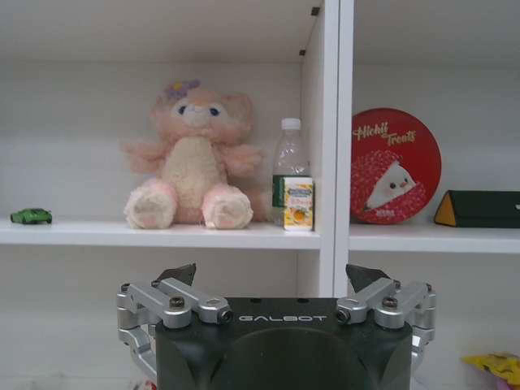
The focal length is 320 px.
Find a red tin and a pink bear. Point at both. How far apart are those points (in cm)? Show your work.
Red tin: pixel (396, 166), depth ≈ 58.7 cm
Pink bear: pixel (196, 162), depth ≈ 54.0 cm
Offset in the image plane ≈ 36.1 cm
Depth offset = 58.7 − 54.0 = 4.7 cm
Distance = √(offset in the image plane² + depth offset²) = √(36.1² + 4.7²) = 36.4 cm
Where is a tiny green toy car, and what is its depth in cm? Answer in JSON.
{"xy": [32, 214], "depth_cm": 49.1}
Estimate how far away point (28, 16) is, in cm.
48.9
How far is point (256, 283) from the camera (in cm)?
67.1
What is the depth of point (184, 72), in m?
0.66
